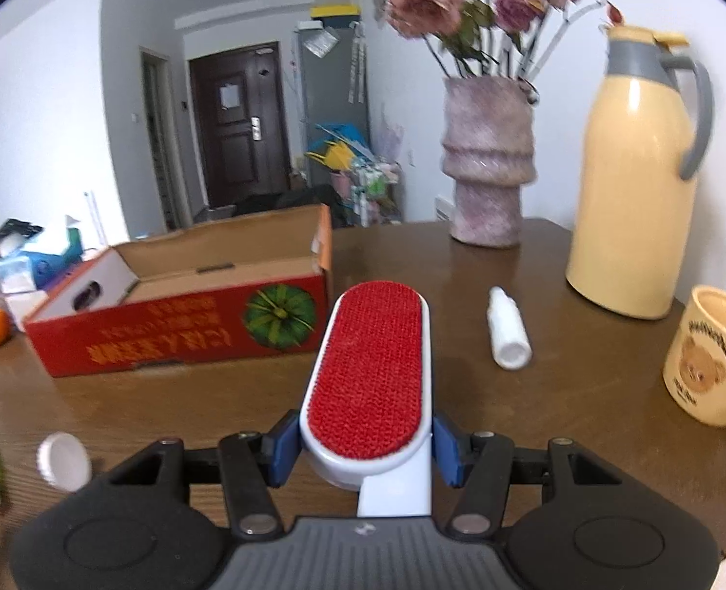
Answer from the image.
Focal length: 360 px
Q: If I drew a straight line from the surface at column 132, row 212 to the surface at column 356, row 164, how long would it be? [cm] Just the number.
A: 184.8
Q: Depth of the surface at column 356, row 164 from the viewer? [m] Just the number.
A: 2.218
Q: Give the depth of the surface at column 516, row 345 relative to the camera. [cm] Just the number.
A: 25.3
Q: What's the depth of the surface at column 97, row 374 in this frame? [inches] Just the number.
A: 11.3
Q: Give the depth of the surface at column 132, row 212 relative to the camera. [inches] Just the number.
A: 97.6
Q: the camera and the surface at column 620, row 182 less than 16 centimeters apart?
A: no
